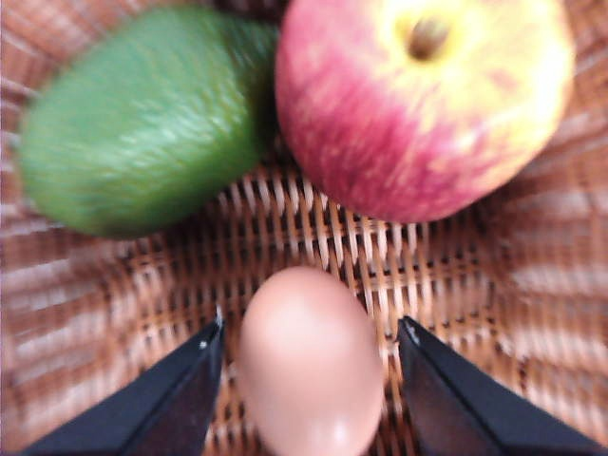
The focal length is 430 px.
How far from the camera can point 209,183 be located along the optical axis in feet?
0.411

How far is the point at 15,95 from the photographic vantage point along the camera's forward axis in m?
0.136

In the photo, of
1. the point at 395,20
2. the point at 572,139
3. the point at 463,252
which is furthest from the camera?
the point at 463,252

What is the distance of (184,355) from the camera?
102 mm

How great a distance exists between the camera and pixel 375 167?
0.301ft

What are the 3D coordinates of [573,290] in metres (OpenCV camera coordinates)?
(0.071, 0.017, 0.121)

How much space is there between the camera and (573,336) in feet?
0.403

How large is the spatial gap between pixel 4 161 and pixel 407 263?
13.2 centimetres

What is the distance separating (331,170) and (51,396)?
0.363 ft

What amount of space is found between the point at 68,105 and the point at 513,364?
0.152 metres

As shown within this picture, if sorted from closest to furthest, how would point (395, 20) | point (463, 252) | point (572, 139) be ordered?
point (395, 20) < point (572, 139) < point (463, 252)

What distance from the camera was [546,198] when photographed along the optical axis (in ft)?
0.409

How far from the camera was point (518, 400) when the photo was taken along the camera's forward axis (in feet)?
0.267

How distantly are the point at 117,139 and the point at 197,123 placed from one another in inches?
0.75

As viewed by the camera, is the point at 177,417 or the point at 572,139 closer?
the point at 177,417

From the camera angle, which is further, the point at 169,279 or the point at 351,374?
the point at 169,279

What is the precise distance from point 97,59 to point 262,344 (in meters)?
0.084

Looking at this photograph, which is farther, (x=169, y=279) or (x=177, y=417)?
(x=169, y=279)

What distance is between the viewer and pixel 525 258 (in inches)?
5.31

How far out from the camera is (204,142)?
0.112 meters

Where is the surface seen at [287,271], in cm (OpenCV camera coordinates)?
(-0.9, 1.4, 13.3)

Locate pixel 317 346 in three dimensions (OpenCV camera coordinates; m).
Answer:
(0.000, 0.032, 0.117)

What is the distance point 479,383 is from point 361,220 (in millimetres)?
76
